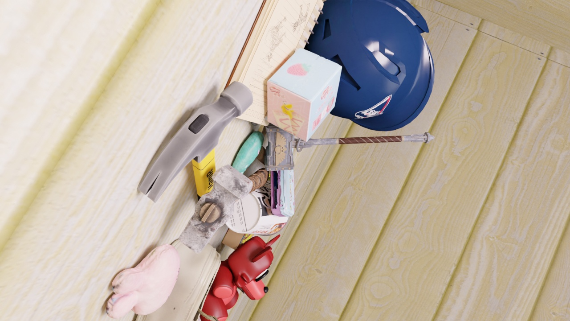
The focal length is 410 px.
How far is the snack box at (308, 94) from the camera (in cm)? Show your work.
Edge pixels: (320, 55), (281, 129)
Physical span ≈ 13.0 cm
Span in pixels = √((320 - 281)² + (129 - 55)²) = 84 px
Depth = focal length · physical span / span in pixels = 410 · 13.0 / 84 = 63.5 cm
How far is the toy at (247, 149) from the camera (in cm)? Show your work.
Edge pixels: (261, 132), (236, 170)
Physical span ≈ 8.4 cm
Span in pixels = √((261 - 236)² + (170 - 132)²) = 45 px
Depth = focal length · physical span / span in pixels = 410 · 8.4 / 45 = 76.5 cm
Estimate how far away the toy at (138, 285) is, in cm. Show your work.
Edge pixels: (105, 311), (180, 261)
Physical span ≈ 12.0 cm
Span in pixels = √((180 - 105)² + (311 - 261)²) = 90 px
Depth = focal length · physical span / span in pixels = 410 · 12.0 / 90 = 54.7 cm
